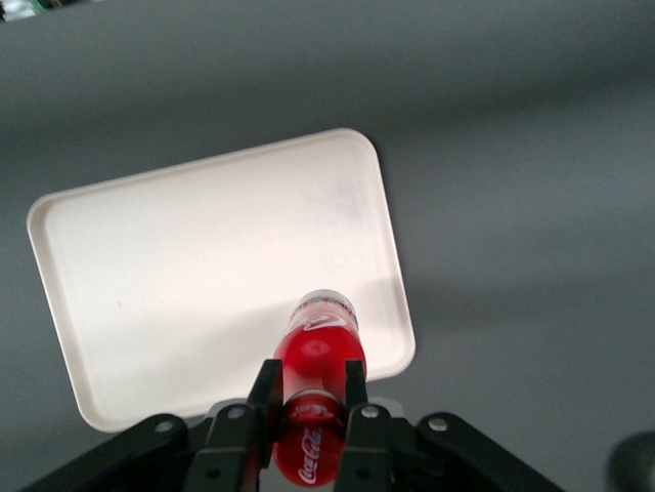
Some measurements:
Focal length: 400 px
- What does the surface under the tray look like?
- Plain, grey surface
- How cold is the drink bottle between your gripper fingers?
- Can't tell from the photo
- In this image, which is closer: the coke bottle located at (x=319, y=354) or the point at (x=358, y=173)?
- the coke bottle located at (x=319, y=354)
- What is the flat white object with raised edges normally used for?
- Holding or carrying items
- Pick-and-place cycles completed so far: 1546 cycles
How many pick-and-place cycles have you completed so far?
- I have completed 1546 cycles so far.
